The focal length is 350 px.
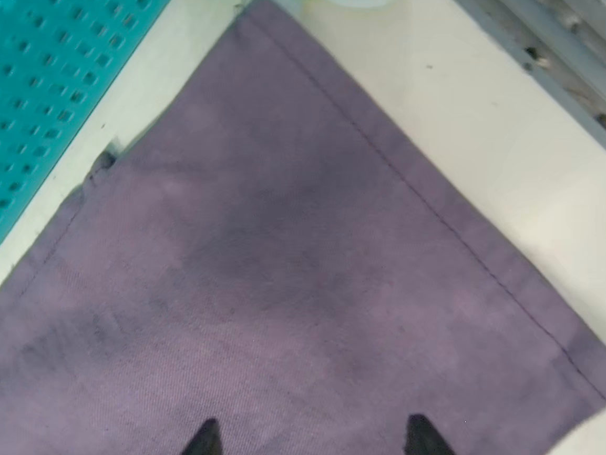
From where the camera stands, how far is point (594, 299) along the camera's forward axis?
5.71 inches

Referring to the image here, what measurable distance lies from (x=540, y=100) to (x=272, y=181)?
12.4cm

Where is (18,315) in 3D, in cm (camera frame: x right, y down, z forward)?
(-16.2, 4.7, 20.2)

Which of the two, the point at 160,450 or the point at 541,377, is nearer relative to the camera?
the point at 541,377

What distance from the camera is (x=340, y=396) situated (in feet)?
0.533

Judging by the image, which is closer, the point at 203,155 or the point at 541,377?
the point at 541,377

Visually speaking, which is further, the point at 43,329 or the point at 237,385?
the point at 43,329

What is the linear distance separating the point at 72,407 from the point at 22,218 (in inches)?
4.08

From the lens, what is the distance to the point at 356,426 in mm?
160

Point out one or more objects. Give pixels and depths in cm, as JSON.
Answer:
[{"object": "hem", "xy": [425, 198], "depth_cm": 16.0}]

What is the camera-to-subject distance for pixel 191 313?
0.179 m

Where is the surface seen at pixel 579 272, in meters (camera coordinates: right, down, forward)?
(0.115, 0.017, 0.147)

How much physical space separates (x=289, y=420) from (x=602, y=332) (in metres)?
0.138

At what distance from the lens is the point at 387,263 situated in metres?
0.161

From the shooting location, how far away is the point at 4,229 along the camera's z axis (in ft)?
0.641

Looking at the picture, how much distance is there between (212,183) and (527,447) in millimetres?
179

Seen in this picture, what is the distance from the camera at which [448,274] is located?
15.6 centimetres

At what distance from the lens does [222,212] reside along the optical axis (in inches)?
7.01
